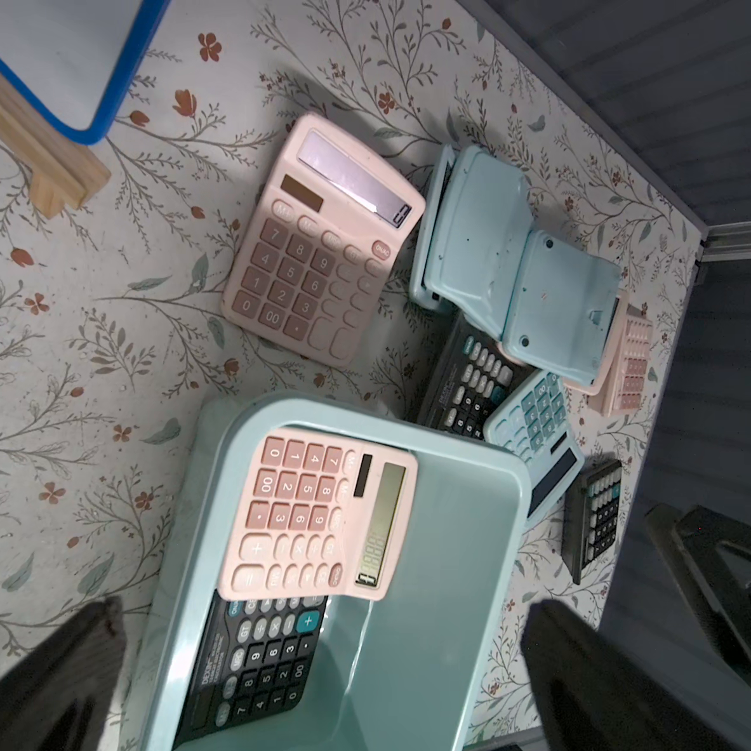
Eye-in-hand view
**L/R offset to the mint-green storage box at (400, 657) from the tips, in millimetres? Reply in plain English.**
For the fingers to line up with the mint-green storage box at (400, 657), the hand should shift 66 millimetres to the right.

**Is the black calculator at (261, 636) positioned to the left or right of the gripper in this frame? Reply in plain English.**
The lateral correction needed for the black calculator at (261, 636) is to the left.

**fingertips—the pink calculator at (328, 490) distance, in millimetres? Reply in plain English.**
Distance from the claw tips to the pink calculator at (328, 490) is estimated at 224 millimetres.

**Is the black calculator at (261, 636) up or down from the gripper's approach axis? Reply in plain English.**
In the gripper's own frame, pointing straight at the black calculator at (261, 636) requires the gripper to move down.

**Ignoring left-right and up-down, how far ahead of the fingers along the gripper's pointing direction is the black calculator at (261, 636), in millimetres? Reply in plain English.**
Ignoring sideways offset, the black calculator at (261, 636) is ahead of the fingertips along the approach axis by 154 millimetres.

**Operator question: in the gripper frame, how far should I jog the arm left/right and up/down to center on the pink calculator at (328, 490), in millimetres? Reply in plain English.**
The in-plane displacement from the gripper axis to the pink calculator at (328, 490) amounts to 9 millimetres to the right and 124 millimetres down.

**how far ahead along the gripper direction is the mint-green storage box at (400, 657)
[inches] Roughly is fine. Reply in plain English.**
To be level with the mint-green storage box at (400, 657), the gripper must still advance 6 inches.

